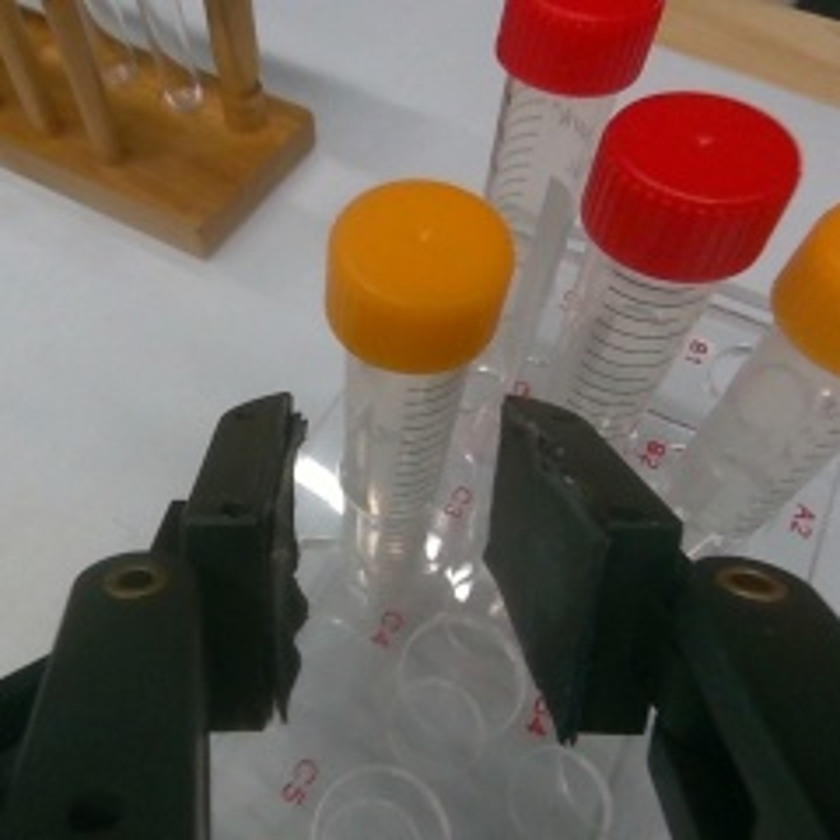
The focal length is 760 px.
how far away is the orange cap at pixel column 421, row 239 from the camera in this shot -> 8.3 centimetres.
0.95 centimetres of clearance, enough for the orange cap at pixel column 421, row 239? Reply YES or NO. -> NO.
